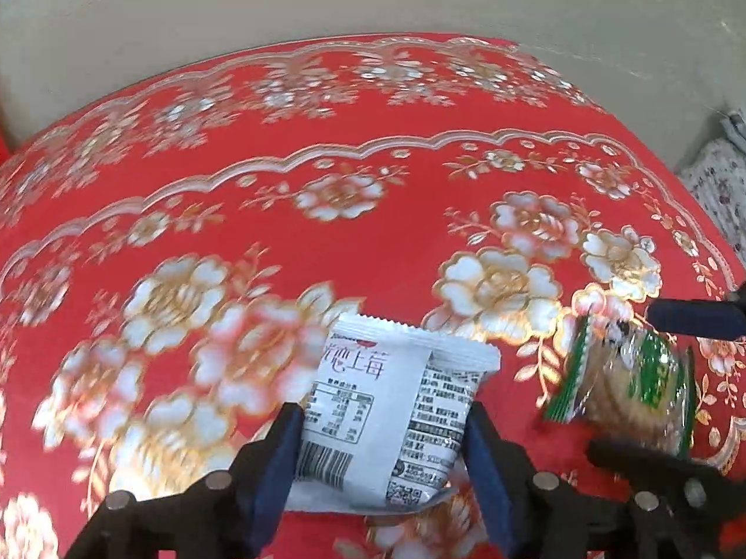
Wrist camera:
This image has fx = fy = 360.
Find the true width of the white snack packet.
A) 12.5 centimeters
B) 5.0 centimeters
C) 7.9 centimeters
B

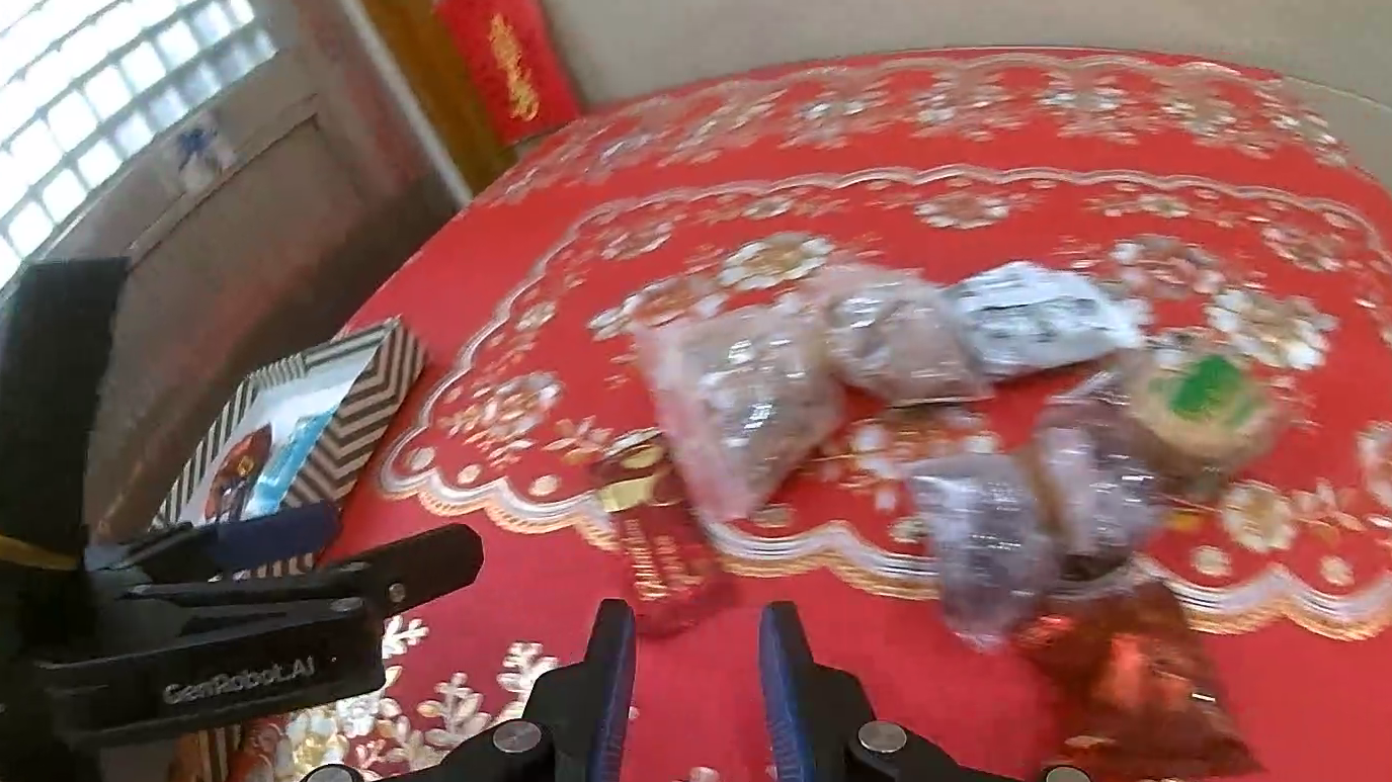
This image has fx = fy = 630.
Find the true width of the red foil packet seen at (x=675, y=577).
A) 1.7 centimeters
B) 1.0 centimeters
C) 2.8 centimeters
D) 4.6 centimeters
C

